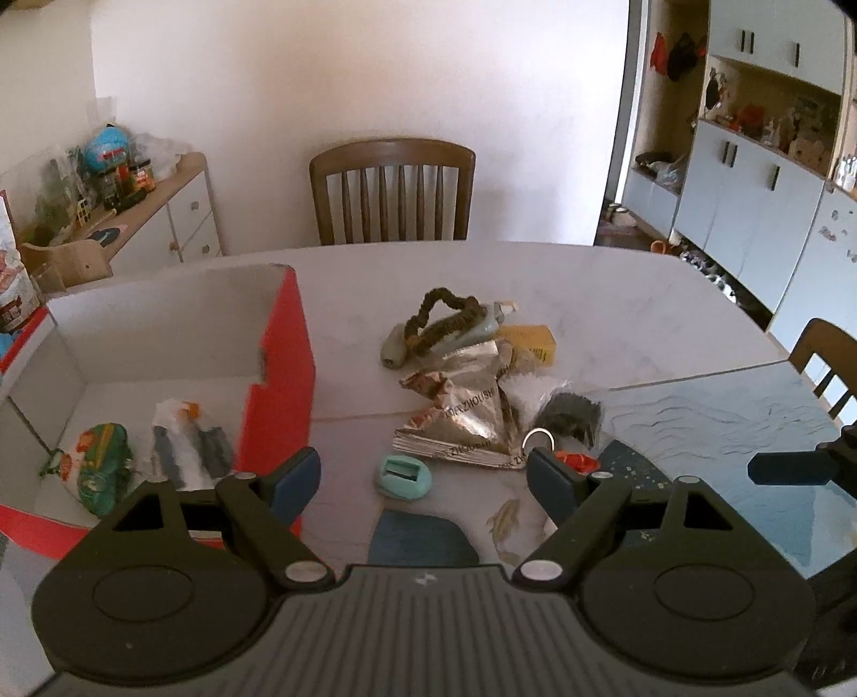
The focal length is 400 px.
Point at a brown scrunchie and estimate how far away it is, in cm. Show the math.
Position in the image: (471, 313)
Edge pixels: (404, 335), (474, 297)
Apparent size = √((474 - 404)² + (335 - 297)²) = 80 px
True size ≈ 7.0 cm
Depth = focal length × true size / apparent size = 400 × 7.0 / 80 = 35.0 cm
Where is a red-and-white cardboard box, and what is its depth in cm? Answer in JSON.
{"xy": [221, 340], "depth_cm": 31.4}
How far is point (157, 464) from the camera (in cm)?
21.2
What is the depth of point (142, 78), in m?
0.71
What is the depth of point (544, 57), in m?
0.89
